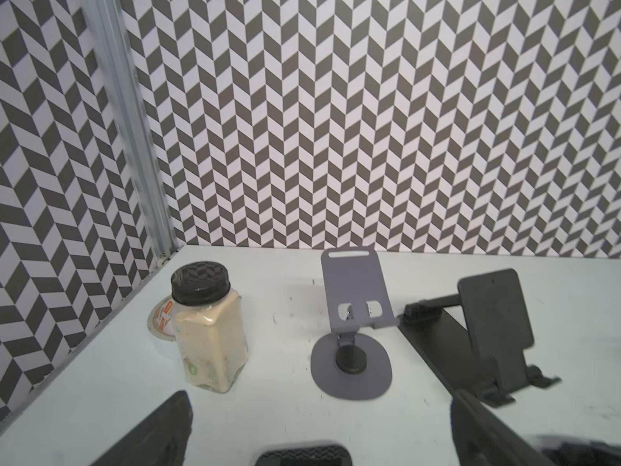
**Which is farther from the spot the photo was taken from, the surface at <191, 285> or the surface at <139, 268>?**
surface at <139, 268>

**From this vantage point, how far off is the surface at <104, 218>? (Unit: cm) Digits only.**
38.3

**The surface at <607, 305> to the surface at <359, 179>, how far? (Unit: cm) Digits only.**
40.4

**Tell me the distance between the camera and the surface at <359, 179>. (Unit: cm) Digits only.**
47.3

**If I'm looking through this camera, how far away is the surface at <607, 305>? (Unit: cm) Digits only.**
36.3

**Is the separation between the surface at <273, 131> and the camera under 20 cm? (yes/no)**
no

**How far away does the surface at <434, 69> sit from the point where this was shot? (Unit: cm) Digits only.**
40.8

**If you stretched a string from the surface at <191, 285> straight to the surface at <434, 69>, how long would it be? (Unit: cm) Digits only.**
43.8

